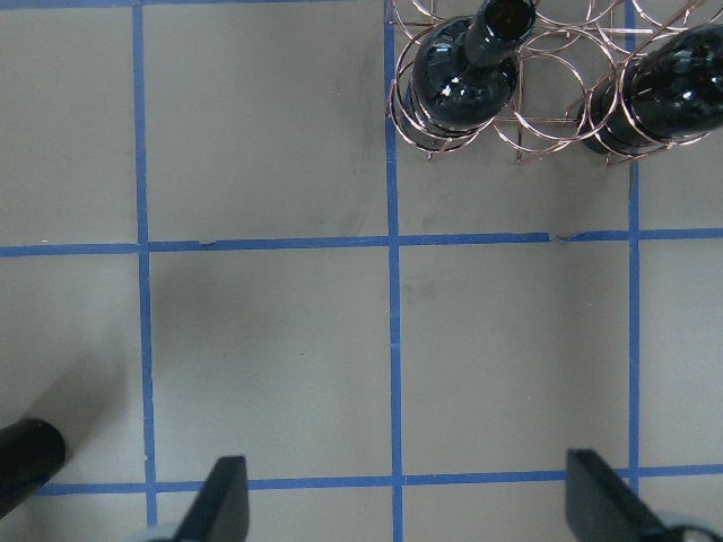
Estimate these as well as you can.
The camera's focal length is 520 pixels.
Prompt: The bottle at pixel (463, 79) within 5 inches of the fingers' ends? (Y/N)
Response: N.

